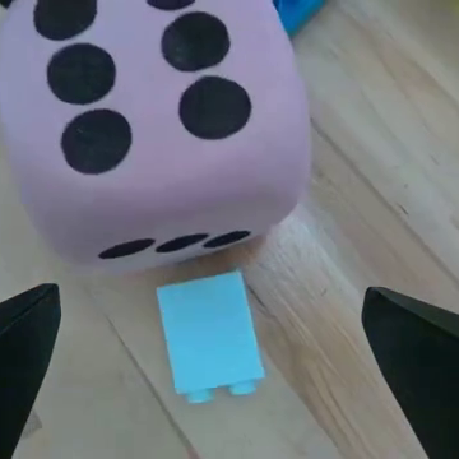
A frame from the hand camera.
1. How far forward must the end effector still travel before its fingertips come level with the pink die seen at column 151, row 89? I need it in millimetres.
Around 10 millimetres forward.
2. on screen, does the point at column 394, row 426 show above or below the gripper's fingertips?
The point at column 394, row 426 appears below the gripper's fingertips in the frame.
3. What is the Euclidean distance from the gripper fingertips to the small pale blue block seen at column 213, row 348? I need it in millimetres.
I'd put it at 46 millimetres.
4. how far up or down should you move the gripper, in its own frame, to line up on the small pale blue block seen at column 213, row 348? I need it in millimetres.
The gripper should go 36 millimetres down.
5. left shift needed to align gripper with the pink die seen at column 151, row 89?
Yes
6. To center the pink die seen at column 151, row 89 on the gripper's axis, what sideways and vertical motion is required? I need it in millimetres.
It's 17 millimetres left and 53 millimetres up.
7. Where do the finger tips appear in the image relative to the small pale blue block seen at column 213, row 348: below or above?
The finger tips appear above the small pale blue block seen at column 213, row 348 in the image.
